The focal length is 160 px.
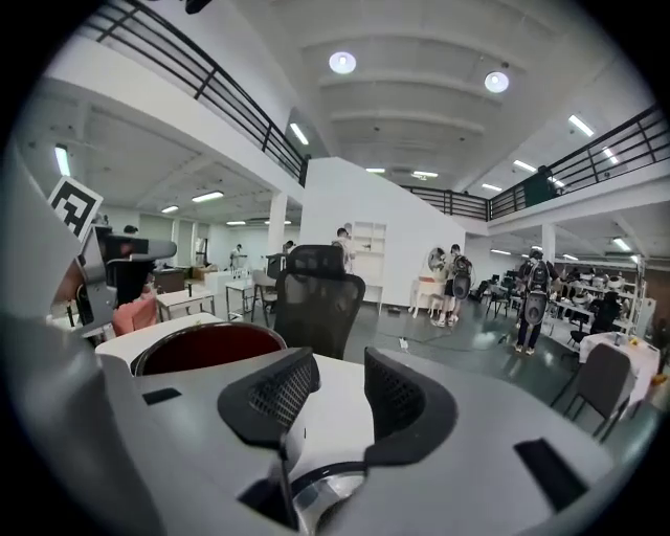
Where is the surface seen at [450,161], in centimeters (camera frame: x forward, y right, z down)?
(447.3, 411.9, -398.0)

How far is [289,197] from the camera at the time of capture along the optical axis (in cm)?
342.7

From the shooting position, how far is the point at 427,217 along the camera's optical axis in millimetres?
3243

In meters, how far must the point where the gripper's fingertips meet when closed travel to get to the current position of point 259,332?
0.223

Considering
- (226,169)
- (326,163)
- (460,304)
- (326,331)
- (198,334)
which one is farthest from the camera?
(326,163)

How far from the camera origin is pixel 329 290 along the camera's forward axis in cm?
80.8

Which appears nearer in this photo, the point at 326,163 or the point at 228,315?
the point at 228,315

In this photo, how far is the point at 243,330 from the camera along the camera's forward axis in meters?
0.266

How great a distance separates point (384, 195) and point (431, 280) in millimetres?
2168

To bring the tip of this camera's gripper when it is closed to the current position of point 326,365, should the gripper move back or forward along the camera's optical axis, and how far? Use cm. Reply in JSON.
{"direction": "forward", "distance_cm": 34.2}

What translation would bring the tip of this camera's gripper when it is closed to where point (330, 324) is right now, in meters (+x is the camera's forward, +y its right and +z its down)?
(0.668, -0.037, 0.222)

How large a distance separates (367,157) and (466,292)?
586.2 centimetres

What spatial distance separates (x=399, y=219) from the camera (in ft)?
11.036

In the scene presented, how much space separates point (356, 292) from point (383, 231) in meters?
2.969

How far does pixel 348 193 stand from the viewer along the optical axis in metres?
3.591

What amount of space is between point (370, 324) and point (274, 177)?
131.48 inches

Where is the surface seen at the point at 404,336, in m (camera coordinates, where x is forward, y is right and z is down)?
(2.362, 1.063, 1.092)

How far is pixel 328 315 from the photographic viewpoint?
2.582 feet

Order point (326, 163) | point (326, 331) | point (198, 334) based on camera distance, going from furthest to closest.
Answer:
point (326, 163) → point (326, 331) → point (198, 334)

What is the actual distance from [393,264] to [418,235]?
879 mm

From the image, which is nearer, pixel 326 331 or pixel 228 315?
pixel 326 331

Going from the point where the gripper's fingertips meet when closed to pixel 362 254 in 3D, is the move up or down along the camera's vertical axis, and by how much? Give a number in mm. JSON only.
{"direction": "up", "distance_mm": 380}

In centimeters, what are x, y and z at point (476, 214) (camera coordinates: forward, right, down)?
(397.2, 439.3, -176.6)

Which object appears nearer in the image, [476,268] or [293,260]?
[293,260]

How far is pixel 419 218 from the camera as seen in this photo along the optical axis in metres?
3.279

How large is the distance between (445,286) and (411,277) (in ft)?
2.477

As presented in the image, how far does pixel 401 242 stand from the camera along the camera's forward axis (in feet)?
11.091
